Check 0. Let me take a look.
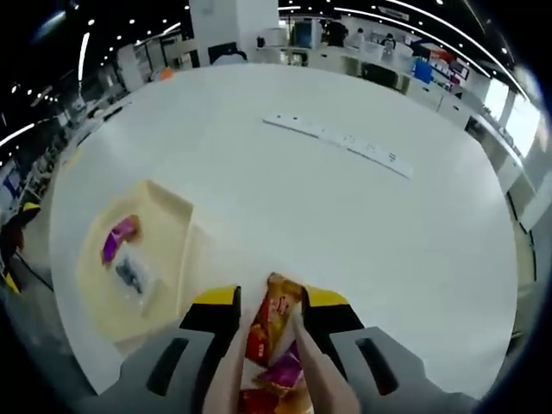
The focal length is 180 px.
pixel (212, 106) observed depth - 0.416 m
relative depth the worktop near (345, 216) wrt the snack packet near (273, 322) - 0.070 m
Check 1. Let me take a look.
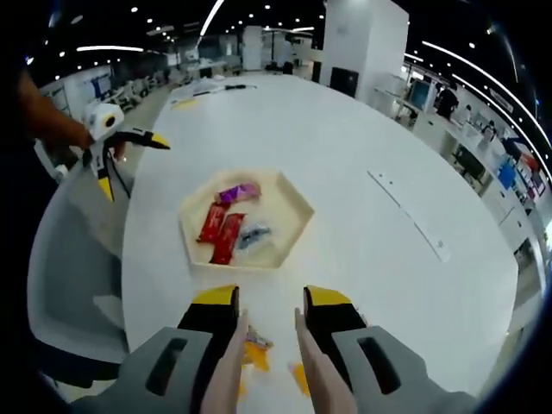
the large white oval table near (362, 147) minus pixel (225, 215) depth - 0.209 m
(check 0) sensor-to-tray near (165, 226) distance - 0.198 m
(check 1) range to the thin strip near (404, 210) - 0.338 m
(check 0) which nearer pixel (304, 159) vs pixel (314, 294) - Pixel (314, 294)
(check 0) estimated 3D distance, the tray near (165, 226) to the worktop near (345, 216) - 0.219 m
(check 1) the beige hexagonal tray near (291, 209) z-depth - 0.320 m
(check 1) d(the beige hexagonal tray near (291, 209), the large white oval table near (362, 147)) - 0.376 m
